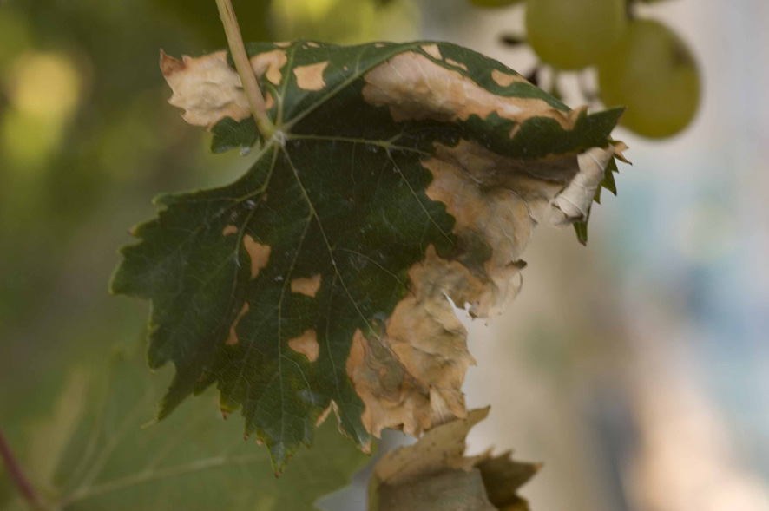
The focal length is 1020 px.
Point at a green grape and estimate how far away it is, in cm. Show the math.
Position in the image: (651, 80)
Edge pixels: (634, 22), (668, 135)
Size in pixels = sqrt((668 - 634)^2 + (135 - 22)^2) = 118 px
Physical size: about 1.9 cm
Distance from the camera = focal length * physical size / size in pixels = 1020 * 1.9 / 118 = 16.4 cm
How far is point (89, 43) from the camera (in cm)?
22.3
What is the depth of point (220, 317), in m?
0.11
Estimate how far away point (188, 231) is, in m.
0.11
